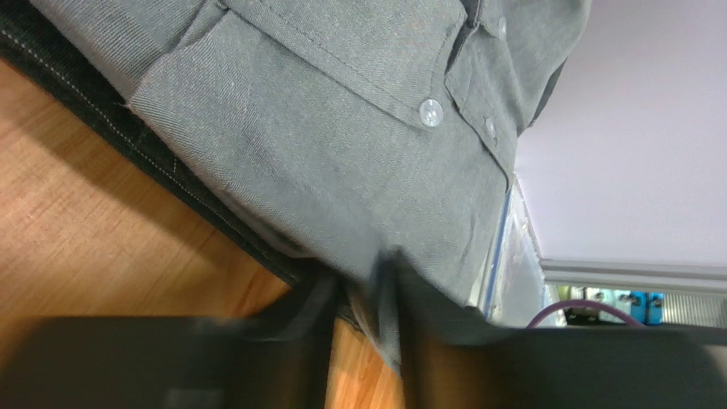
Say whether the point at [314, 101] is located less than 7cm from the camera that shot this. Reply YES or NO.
NO
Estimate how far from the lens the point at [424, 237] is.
16.0cm
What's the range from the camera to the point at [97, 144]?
9.8cm
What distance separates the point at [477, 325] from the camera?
7.3cm
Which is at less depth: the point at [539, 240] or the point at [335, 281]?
the point at [335, 281]
